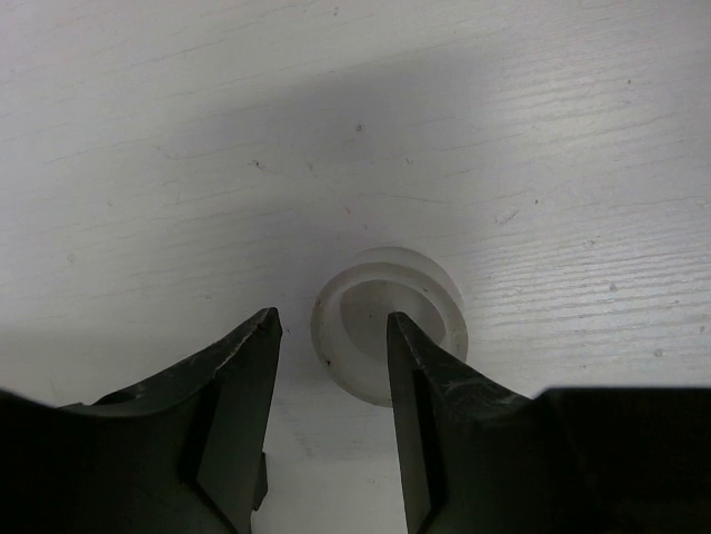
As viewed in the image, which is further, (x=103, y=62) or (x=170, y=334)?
(x=170, y=334)

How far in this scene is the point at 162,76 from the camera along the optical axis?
14.7 cm

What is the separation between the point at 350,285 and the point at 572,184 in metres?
0.076

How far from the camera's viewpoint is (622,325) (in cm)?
13.9

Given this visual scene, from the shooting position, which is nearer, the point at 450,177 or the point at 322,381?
the point at 450,177

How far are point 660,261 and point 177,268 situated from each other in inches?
6.50

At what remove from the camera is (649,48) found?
116 millimetres

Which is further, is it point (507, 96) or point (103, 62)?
point (103, 62)

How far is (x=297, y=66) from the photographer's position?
5.38 inches

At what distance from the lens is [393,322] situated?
13.1 centimetres

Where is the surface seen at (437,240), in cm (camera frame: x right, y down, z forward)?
(3.0, -1.0, 14.4)

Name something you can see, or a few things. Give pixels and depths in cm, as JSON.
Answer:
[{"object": "desk", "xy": [356, 122], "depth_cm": 13.8}, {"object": "small white round cap", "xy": [372, 306], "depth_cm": 15.2}]

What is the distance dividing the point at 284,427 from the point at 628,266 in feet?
0.454

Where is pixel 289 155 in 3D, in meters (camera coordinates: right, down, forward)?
(-0.019, -0.039, 0.146)

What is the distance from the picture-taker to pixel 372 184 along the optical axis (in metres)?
0.143

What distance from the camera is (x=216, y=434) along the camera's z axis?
0.271 ft

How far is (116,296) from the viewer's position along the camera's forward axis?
179mm

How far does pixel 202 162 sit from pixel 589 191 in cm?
12.6
